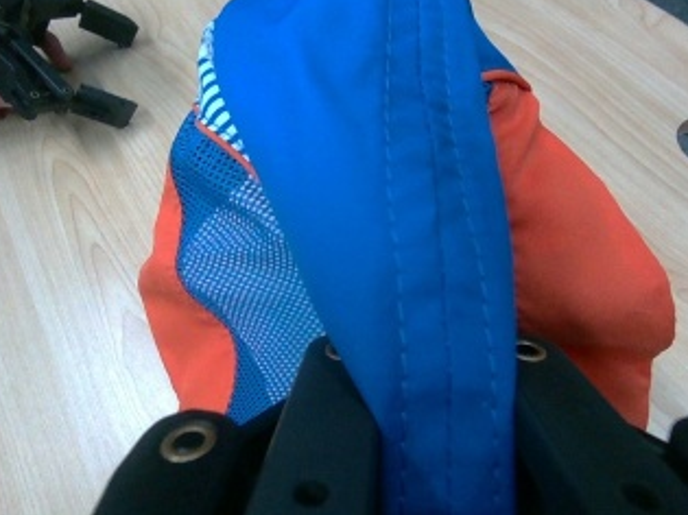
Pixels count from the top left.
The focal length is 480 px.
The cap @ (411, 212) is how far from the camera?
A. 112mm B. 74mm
B.
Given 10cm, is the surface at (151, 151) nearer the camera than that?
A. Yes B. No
B.
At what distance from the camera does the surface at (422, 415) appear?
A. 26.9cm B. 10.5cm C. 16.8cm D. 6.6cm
D.
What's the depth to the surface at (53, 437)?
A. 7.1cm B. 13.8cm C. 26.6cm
C.
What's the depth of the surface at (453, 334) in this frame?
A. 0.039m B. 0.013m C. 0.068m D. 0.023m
C.
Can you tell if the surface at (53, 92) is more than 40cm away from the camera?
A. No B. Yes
A.
